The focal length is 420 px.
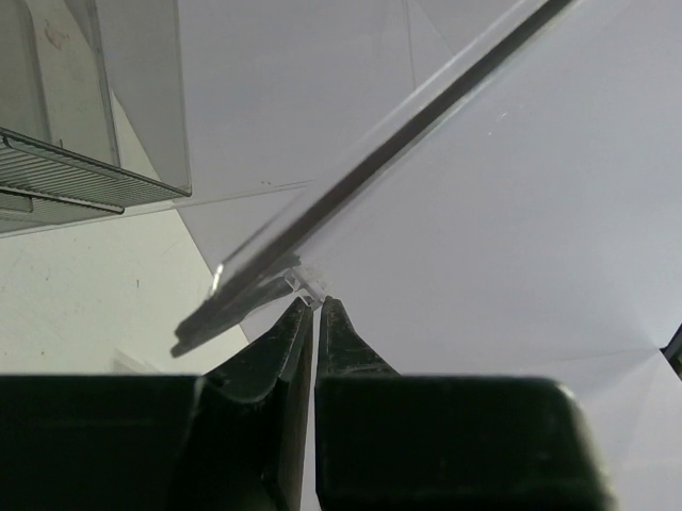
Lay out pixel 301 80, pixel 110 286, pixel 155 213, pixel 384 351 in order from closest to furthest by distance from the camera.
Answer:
pixel 110 286
pixel 301 80
pixel 155 213
pixel 384 351

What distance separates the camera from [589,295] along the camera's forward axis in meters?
0.808

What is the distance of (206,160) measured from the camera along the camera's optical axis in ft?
1.872

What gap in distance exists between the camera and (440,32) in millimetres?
460

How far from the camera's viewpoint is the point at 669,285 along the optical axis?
0.795 metres

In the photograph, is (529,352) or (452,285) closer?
(452,285)

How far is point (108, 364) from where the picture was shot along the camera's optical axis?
1.374 ft

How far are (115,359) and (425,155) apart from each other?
0.454 metres

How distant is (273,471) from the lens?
6.5cm

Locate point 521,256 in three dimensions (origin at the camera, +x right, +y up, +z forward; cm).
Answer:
(32.8, 0.6, 72.4)

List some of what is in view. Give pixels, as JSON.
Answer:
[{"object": "box lid", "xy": [373, 171]}]

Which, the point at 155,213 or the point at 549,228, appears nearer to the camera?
the point at 155,213

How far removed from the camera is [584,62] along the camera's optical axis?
0.489m

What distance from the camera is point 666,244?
28.01 inches

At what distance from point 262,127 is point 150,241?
208mm

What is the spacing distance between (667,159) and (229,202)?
0.636 m

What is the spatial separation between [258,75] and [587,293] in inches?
28.35

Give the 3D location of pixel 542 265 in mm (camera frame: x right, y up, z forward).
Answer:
(375, -11, 742)
